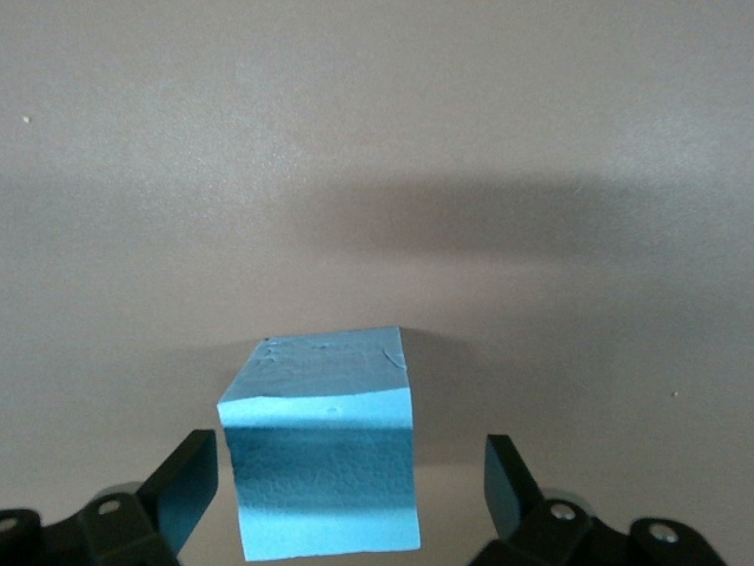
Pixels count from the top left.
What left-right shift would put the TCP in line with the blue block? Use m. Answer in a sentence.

Centering the tool tip on the blue block calls for a sideways translation of 0.009 m left.

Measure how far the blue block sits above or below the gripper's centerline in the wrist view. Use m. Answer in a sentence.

In the gripper's own frame, the blue block's up/down displacement from the approach line is 0.027 m up.

